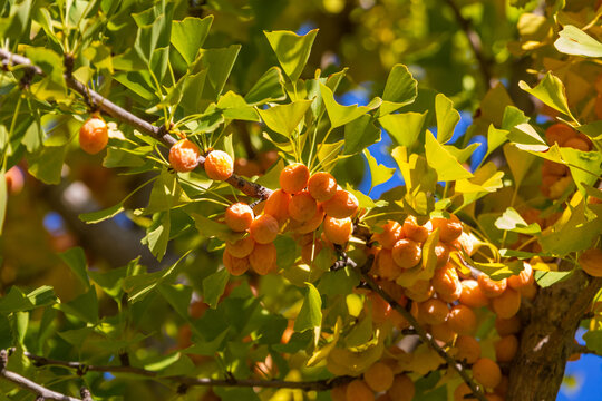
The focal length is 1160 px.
What's the 3D distance the orange ginkgo fruit cluster at column 293, row 217 to the thin twig at column 186, row 379 in centimeters? Just the number.
24.8

From where this photo was taken, how far away is the single round orange fruit at column 94, row 135 in centimeters? Just the number.
80.6

Which is closer to where the photo was taken from, the orange ginkgo fruit cluster at column 293, row 217 or the thin twig at column 186, row 379?
orange ginkgo fruit cluster

Along the viewing direction, how far away is pixel column 415, row 261 in centimeters? Just the number.
86.1

How far back from the lens is pixel column 455, row 325 in centimeters? Just the number.
96.4

need distance the single round orange fruit at column 94, row 135 to pixel column 188, row 124
Report lengths in centimeters. Just the number.
7.4

